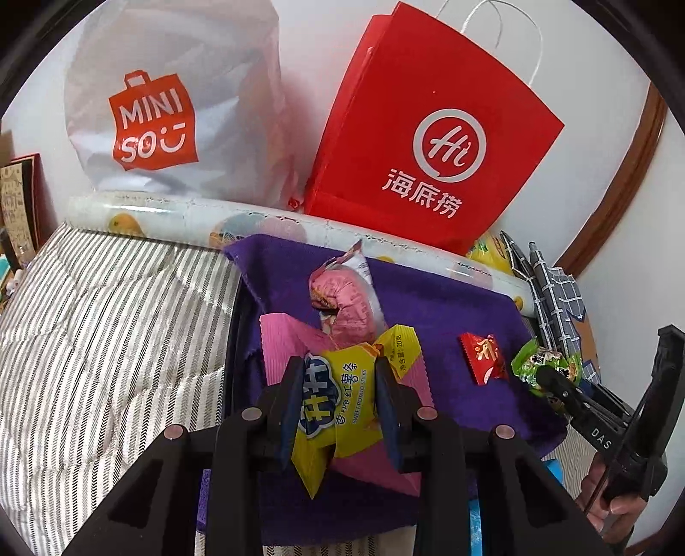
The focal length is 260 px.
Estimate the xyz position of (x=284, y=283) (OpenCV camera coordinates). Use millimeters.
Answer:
(-43, -11, 210)

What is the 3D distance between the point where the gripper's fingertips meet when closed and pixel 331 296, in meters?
0.041

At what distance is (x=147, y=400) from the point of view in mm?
124

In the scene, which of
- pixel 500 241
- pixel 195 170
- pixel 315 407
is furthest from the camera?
pixel 500 241

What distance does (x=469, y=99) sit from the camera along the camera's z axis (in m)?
0.175

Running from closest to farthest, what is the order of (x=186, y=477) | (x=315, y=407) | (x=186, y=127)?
(x=186, y=477)
(x=315, y=407)
(x=186, y=127)

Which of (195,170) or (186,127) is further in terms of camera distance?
(195,170)

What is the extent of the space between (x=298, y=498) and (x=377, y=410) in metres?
0.079

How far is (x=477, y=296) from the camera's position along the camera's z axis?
0.284 metres

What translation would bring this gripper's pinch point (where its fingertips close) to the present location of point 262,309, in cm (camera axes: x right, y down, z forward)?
(-5.0, -2.7, 3.9)

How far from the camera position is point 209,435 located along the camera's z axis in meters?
0.067

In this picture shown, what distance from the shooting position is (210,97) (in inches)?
5.37

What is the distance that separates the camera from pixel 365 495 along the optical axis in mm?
127

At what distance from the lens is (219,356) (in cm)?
16.5

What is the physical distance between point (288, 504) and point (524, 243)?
0.640 m

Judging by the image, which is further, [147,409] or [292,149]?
[292,149]

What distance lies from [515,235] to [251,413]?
0.602 meters

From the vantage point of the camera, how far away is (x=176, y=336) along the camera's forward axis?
16.0cm

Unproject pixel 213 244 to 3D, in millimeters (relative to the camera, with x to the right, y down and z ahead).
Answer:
(-106, -46, 206)

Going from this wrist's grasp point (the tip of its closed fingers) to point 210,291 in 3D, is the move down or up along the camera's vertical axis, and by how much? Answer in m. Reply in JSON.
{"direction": "up", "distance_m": 0.040}

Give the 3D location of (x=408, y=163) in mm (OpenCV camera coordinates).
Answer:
(72, -137, 236)

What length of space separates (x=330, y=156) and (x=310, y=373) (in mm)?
209

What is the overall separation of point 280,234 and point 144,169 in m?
0.147

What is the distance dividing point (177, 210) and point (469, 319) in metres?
0.321

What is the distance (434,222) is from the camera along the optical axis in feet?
0.946

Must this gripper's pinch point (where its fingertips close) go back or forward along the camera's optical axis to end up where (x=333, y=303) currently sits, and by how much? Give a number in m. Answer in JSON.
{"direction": "forward", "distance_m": 0.021}
